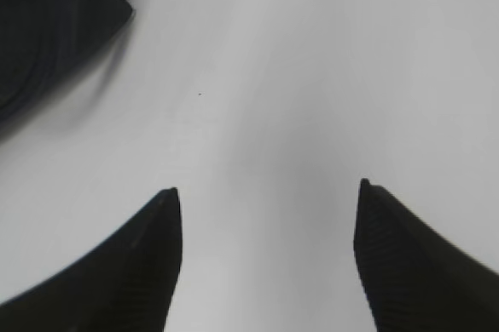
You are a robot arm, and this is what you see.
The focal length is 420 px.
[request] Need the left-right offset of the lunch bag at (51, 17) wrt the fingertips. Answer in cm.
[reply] Looks like 15.7 cm to the left.
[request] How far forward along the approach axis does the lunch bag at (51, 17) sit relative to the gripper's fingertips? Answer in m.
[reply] 0.221 m more.
